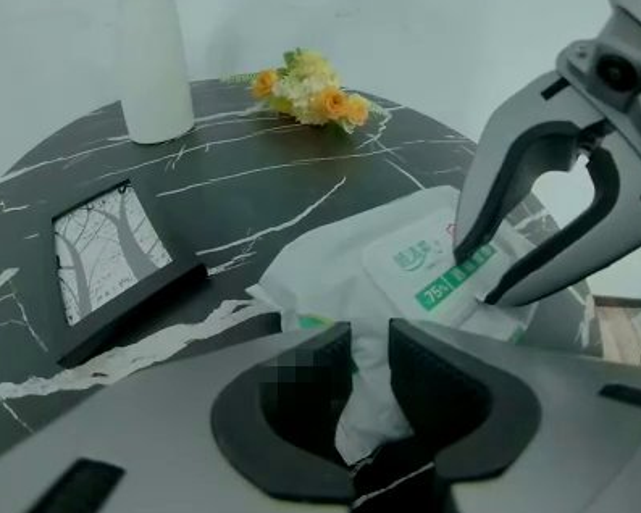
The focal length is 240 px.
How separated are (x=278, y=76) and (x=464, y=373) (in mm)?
407

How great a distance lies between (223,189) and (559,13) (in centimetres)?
72.9

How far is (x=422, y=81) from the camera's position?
43.1cm

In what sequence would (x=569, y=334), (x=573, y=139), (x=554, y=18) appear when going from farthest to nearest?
(x=554, y=18), (x=569, y=334), (x=573, y=139)

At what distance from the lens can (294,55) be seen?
310 millimetres

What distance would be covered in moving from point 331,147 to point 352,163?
0.045 meters

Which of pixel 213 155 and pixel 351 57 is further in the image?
pixel 351 57

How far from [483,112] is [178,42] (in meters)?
0.619

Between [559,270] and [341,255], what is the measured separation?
11.1cm

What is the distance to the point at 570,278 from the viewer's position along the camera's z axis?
7.6 cm

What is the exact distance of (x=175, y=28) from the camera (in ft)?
0.646

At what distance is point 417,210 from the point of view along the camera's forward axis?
0.514 ft

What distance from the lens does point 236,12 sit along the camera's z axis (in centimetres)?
42.0

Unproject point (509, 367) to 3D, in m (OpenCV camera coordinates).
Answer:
(0.055, 0.037, 0.060)

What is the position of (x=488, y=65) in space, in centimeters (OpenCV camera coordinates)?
(36.0, -41.8, 34.8)

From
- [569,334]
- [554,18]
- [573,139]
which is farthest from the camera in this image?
[554,18]

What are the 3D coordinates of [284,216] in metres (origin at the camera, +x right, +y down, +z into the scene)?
(-0.031, -0.034, 0.211)

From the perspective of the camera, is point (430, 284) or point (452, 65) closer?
point (430, 284)

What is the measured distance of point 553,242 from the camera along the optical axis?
0.263ft

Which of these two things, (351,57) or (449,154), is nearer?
(449,154)

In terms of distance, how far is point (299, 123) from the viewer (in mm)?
335

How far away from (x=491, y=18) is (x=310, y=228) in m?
0.584

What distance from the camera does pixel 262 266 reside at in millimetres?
178
